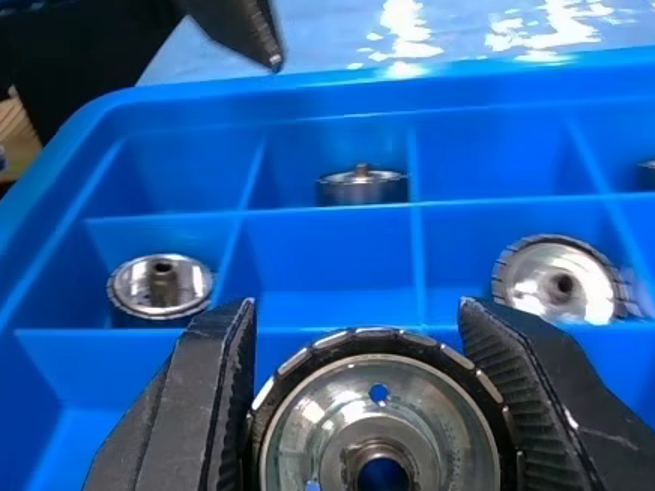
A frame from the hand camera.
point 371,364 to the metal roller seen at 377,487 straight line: 0.016 meters
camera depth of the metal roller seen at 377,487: 0.075 meters
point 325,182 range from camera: 0.213 meters
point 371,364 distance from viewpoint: 0.080 meters
